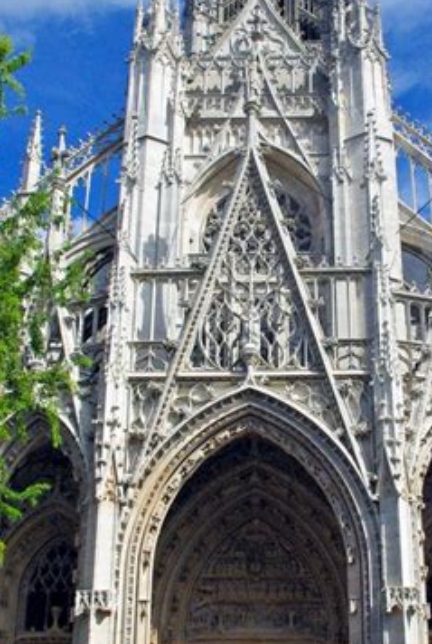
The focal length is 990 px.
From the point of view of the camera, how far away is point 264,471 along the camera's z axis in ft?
71.2

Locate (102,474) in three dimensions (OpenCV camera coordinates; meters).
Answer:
(-2.14, 2.88, 18.95)

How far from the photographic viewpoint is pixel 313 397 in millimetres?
19768

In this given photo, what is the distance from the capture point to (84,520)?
19063 mm

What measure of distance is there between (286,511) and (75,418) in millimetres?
5154

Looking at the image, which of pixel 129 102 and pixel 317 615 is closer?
pixel 317 615

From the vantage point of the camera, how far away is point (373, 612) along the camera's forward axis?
17.8 metres

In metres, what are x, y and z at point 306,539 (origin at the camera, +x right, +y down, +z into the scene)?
(1.99, 4.77, 21.69)

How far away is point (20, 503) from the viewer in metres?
21.9

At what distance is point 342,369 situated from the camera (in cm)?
2005

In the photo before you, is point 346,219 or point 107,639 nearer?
point 107,639

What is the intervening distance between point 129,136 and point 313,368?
8917 mm

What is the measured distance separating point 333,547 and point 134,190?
986cm

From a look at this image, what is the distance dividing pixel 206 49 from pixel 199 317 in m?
12.9

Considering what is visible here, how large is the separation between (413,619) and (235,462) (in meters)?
5.67

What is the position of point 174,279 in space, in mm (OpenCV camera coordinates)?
(-911, -947, 21970)

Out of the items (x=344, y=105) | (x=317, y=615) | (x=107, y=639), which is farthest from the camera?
(x=344, y=105)

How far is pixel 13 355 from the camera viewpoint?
1362cm

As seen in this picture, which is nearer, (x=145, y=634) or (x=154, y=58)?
(x=145, y=634)

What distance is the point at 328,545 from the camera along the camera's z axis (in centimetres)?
2130

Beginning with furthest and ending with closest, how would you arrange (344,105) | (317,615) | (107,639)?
1. (344,105)
2. (317,615)
3. (107,639)

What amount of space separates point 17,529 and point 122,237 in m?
6.69

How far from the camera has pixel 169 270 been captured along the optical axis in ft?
71.5
